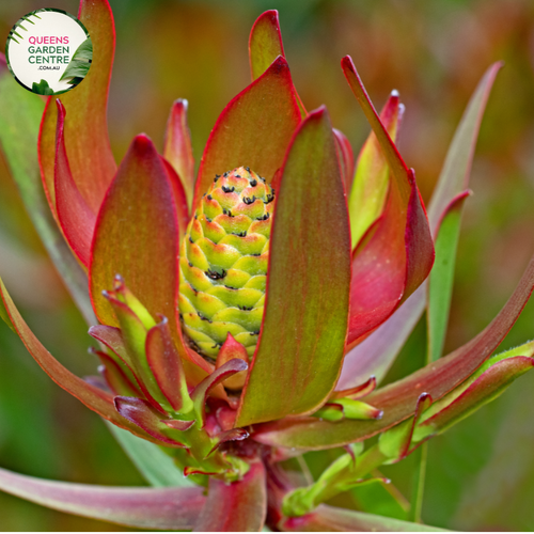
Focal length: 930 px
Let me know the depth of the green leaf at column 415, row 303.
A: 0.077 m B: 0.153 m
B
What's the z-distance of the spot at column 96, row 114 from the camera?
A: 0.071 m B: 0.134 m
B
Find the distance between the spot at column 279, row 76 and the camera.
A: 0.267 m B: 0.129 m C: 0.062 m
B
In the actual world, the spot at column 260, row 43 is how far from the green leaf at column 415, row 303?
A: 0.080 m B: 0.050 m
B
I want to know how far the spot at column 213, row 170 is from the camera.
A: 0.140 m B: 0.472 m C: 0.257 m
A
How far is the spot at column 260, row 43 from me, looking through this camera?
A: 0.094 m B: 0.134 m C: 0.066 m D: 0.192 m
B
